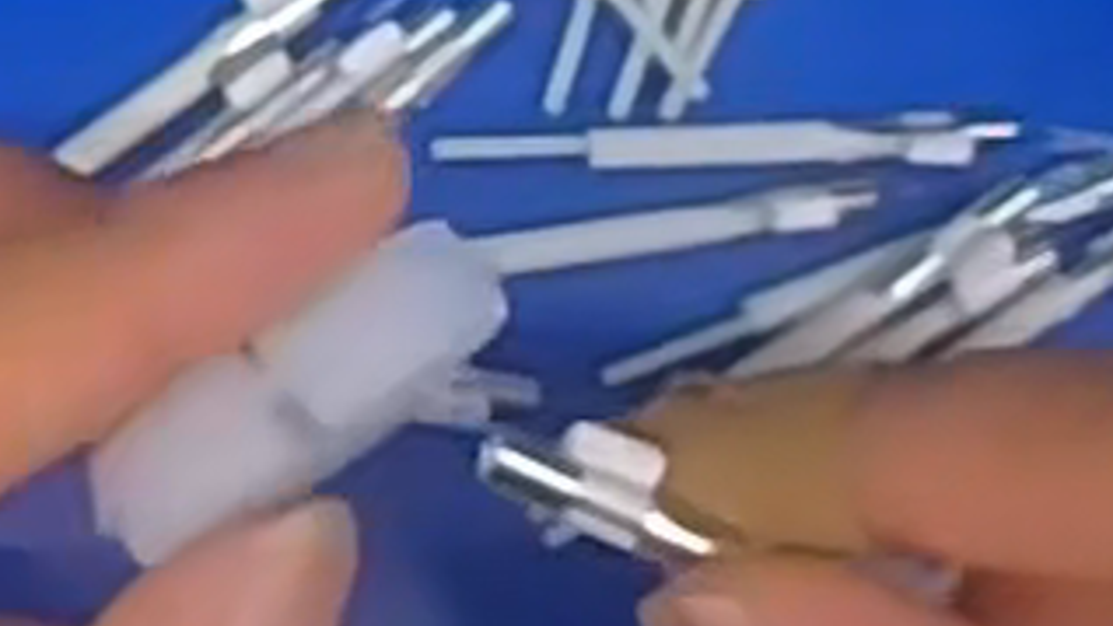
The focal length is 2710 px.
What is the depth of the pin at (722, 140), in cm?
32.5
